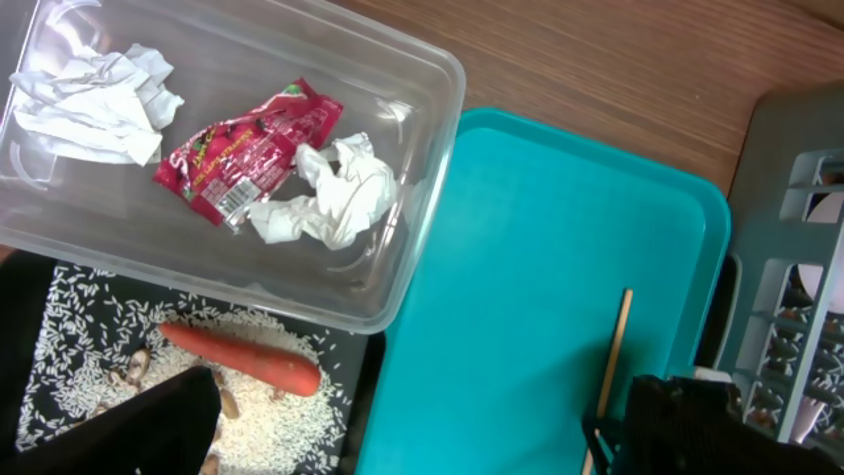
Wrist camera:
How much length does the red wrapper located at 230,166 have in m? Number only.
0.122

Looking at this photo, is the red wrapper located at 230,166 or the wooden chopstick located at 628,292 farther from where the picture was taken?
wooden chopstick

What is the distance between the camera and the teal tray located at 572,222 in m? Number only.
0.398

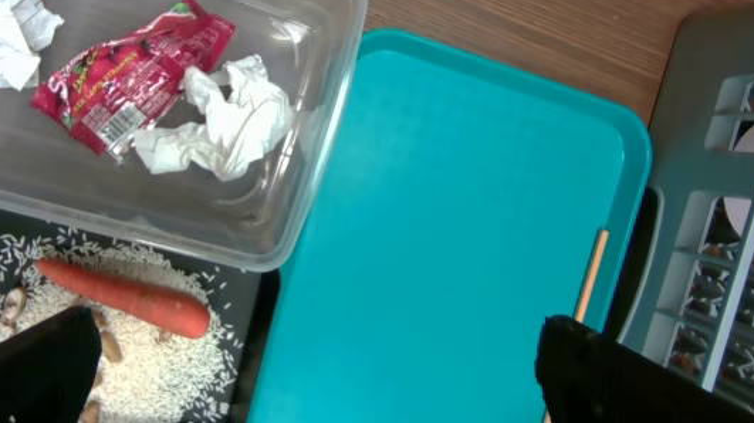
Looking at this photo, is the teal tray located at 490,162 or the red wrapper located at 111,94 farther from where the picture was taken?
teal tray

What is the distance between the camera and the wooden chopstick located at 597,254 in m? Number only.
0.420

